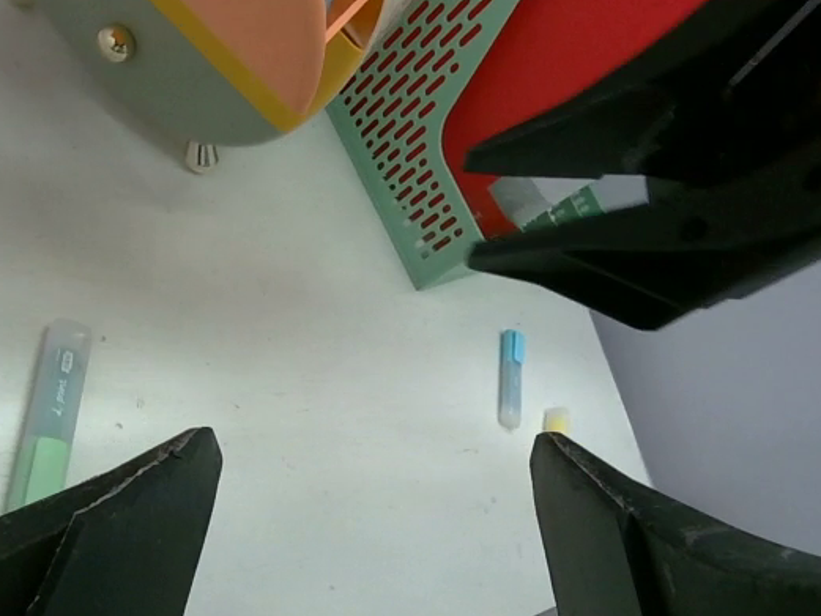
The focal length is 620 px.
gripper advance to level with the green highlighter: 9.5 cm.
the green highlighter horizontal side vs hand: Left.
